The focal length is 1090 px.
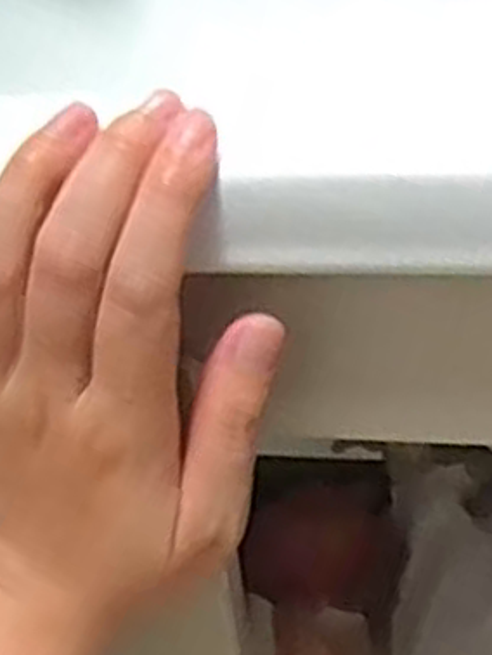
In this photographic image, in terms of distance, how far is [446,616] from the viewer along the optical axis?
56.8cm

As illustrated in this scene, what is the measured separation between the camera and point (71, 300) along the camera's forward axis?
25.3 cm

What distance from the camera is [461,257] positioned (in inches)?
10.84

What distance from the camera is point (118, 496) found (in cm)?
27.2

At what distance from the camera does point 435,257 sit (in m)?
0.28

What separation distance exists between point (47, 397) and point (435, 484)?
35.6 cm

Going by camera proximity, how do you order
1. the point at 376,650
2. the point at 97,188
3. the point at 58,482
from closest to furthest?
the point at 97,188 → the point at 58,482 → the point at 376,650

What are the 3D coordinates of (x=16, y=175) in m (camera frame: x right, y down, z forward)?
(-0.053, -0.035, 0.254)

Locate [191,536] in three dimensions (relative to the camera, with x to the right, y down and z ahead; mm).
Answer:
(-14, 53, 276)

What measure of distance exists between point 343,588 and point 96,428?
444mm

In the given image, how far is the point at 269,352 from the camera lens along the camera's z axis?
270mm

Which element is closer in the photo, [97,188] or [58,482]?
[97,188]

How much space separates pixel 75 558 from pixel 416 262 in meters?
0.12

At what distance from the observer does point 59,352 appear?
26.0 centimetres

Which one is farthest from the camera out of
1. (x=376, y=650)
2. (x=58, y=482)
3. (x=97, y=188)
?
(x=376, y=650)

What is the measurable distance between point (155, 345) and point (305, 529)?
469 millimetres

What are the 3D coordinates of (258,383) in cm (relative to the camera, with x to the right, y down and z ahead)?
(0.3, 1.4, 27.1)

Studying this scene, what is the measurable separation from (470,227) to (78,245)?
3.85 inches

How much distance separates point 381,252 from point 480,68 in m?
0.27

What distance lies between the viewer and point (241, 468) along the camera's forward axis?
0.28 metres

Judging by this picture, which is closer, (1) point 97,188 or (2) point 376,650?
(1) point 97,188

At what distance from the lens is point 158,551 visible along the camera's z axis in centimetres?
27.7
